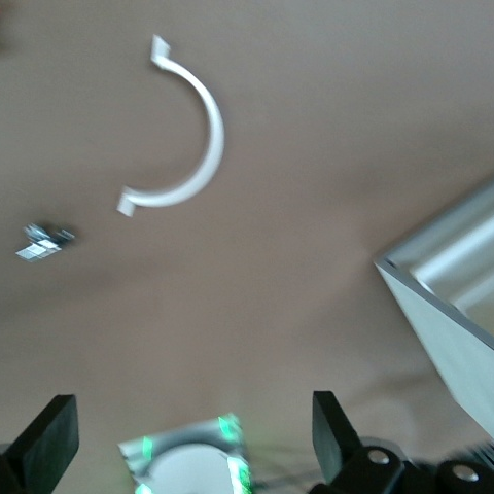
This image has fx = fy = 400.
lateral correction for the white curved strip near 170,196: left
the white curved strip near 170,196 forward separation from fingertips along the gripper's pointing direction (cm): 32.2
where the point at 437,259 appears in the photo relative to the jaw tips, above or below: above
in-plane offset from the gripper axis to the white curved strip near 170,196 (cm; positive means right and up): [-5.2, 10.0]
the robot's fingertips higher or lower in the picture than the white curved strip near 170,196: lower
